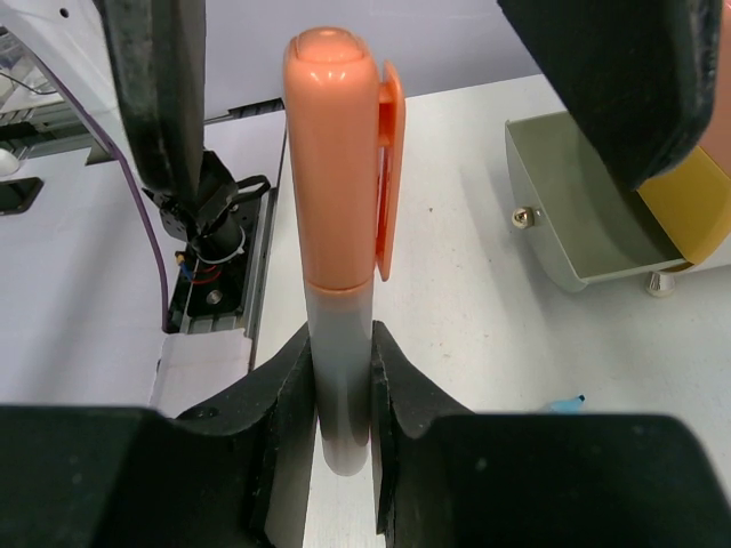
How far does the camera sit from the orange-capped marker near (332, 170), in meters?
Depth: 0.068 m.
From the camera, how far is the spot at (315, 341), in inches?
The camera is 4.0 in from the spot at (315, 341).
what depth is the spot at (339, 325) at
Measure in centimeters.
The camera is 9.4 cm from the spot at (339, 325).
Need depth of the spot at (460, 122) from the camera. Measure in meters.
The camera is 0.651 m from the spot at (460, 122).
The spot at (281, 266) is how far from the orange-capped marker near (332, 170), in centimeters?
Close to 49.9 cm.
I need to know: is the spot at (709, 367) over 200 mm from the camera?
Yes
